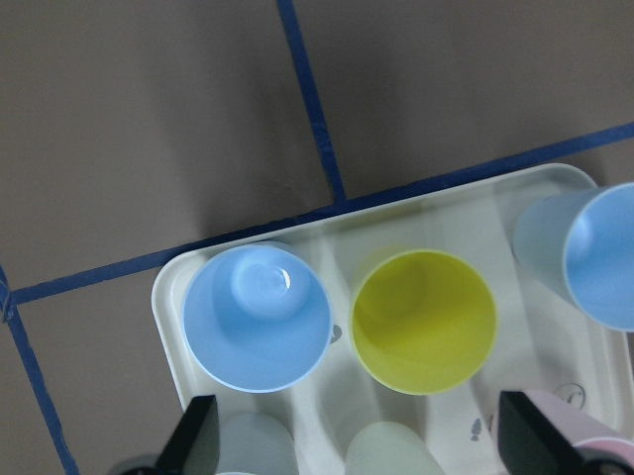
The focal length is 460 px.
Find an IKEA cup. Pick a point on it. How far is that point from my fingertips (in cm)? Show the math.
Where the fingertips would meet: pixel (355, 404), depth ≈ 16.0 cm
IKEA cup: pixel (256, 309), depth ≈ 30.4 cm
Forward = object depth - fingertip depth = 30.4 - 16.0 = 14.4 cm
Right of the fingertips ≈ -5.5 cm
Down from the fingertips ≈ -1.1 cm
Distance = √(forward² + right² + down²) = √(14.4² + (-5.5)² + (-1.1)²) = 15.5 cm
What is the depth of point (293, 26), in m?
0.295
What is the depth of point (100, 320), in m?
0.315
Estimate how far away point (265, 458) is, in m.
0.260
